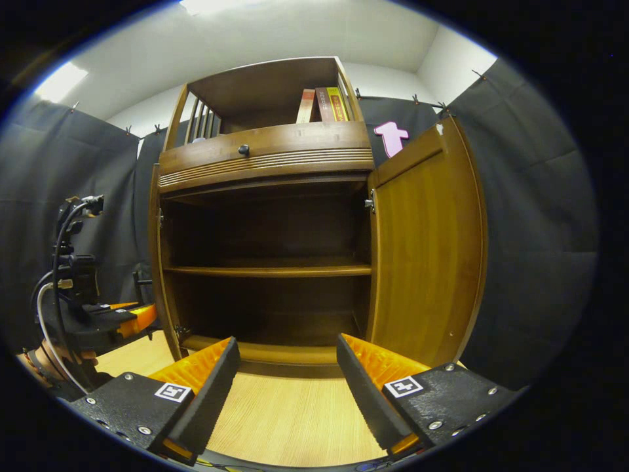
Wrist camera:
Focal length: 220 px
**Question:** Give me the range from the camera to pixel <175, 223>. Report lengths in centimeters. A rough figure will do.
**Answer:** Approximately 53 cm

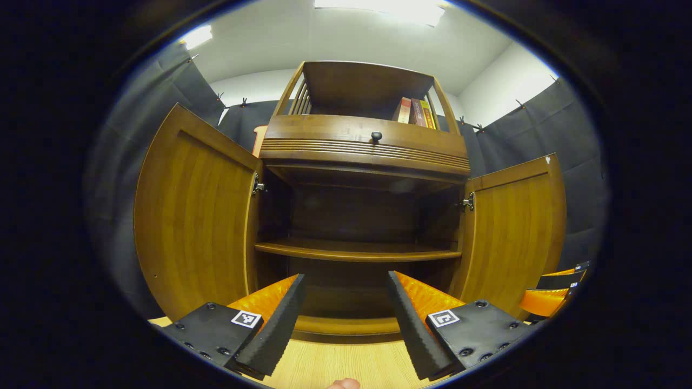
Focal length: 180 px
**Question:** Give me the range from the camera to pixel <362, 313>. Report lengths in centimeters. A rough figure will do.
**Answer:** Approximately 49 cm

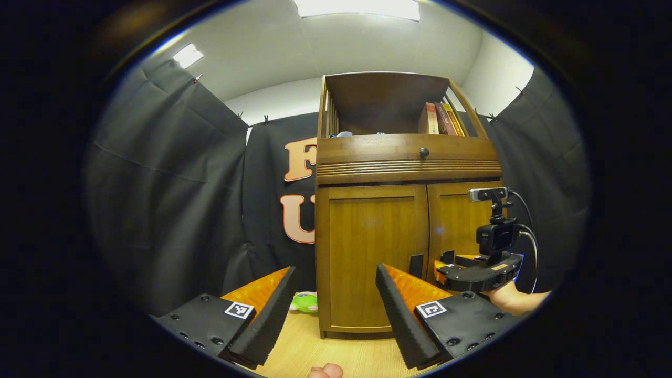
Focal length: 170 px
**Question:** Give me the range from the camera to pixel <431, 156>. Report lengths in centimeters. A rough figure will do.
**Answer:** Approximately 40 cm

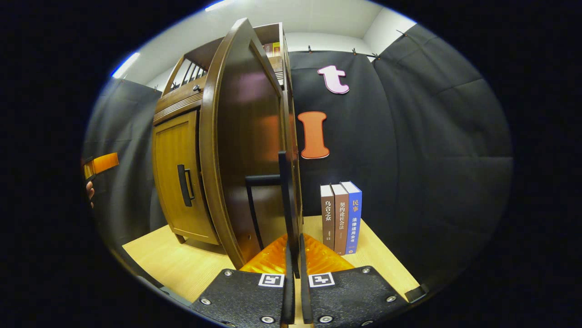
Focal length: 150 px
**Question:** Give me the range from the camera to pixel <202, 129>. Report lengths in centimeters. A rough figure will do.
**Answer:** Approximately 9 cm

